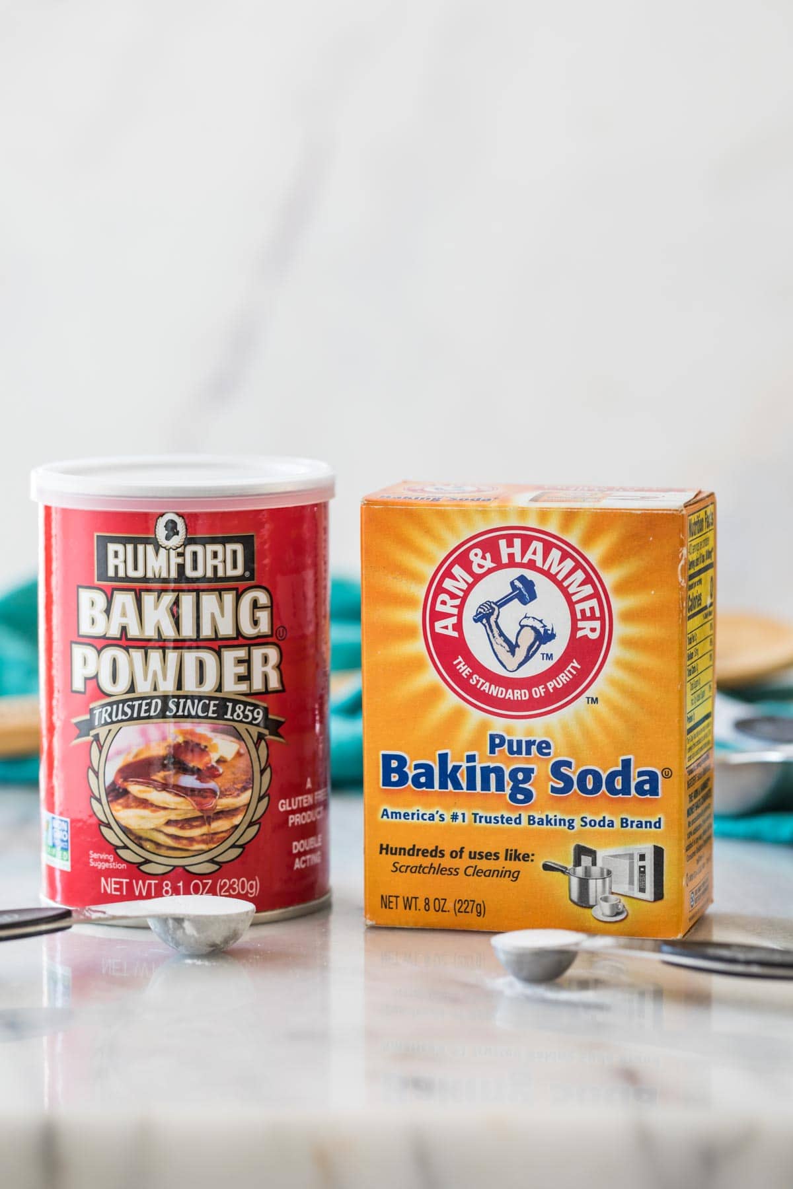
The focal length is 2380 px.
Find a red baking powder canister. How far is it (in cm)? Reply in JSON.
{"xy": [186, 680], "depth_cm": 54.0}
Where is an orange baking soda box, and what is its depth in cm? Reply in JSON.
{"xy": [540, 707], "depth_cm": 53.6}
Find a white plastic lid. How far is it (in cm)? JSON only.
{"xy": [181, 478], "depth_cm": 57.8}
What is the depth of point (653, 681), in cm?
52.9
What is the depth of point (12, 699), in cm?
72.8
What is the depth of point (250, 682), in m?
0.545
